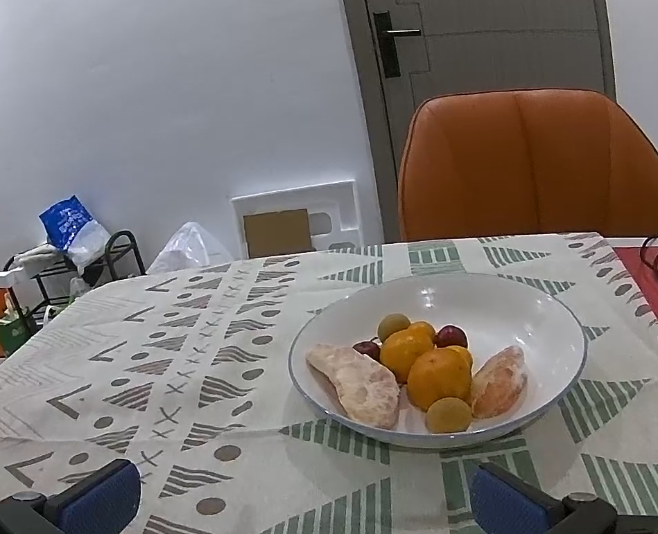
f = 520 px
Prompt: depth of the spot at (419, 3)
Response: About 156.2 centimetres

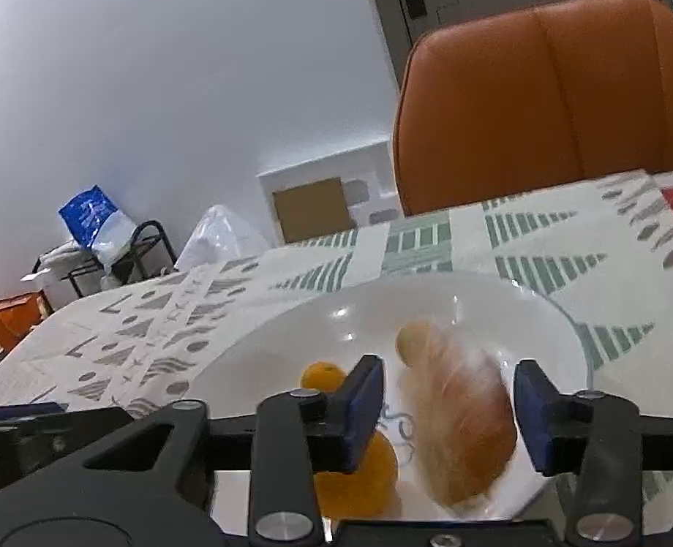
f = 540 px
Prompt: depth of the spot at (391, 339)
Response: About 30.7 centimetres

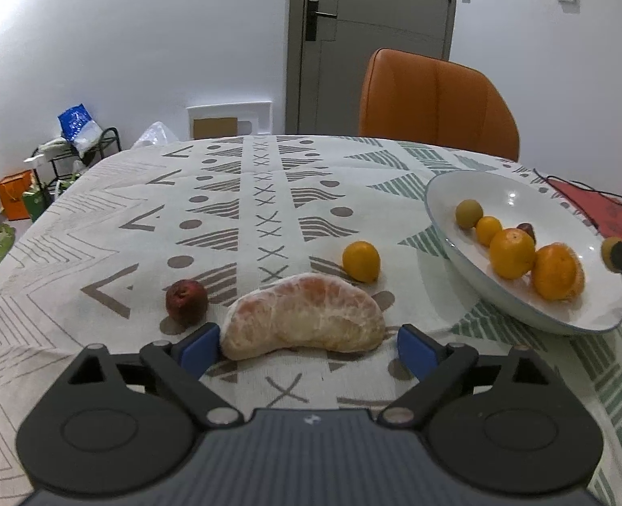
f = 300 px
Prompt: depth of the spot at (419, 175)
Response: About 32.5 centimetres

